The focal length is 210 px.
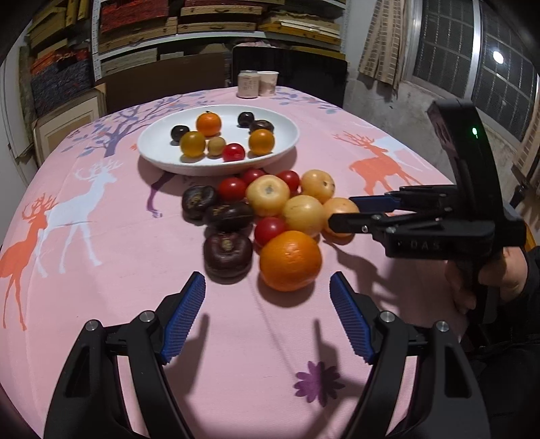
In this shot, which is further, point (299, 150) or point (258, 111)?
point (258, 111)

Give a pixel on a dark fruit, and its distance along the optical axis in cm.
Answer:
(227, 253), 15.8 cm

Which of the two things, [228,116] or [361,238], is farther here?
[228,116]

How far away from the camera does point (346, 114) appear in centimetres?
49.8

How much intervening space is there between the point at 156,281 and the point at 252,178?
143mm

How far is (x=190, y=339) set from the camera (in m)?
0.12

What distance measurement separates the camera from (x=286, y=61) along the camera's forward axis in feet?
3.75

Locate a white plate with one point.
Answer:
[286,142]

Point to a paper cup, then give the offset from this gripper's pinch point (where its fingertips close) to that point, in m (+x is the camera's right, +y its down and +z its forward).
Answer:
[268,83], offset (0.005, -0.477, 0.423)

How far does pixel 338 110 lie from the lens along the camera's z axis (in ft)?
1.68

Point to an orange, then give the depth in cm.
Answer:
(290,260), 13.7 cm

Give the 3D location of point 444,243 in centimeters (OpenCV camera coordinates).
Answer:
(10.8, 1.3, 9.2)

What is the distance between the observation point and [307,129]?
0.40m

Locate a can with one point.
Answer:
(248, 84)

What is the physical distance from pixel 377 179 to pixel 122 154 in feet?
1.44

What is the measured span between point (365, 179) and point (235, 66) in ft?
4.17

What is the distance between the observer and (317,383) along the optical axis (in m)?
0.10

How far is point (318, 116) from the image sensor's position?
466mm

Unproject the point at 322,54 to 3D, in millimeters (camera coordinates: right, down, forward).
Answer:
(441, -1335, 1206)

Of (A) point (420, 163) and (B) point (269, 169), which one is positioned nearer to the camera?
(B) point (269, 169)

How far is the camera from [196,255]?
6.91 inches

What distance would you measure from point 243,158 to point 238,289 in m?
0.16
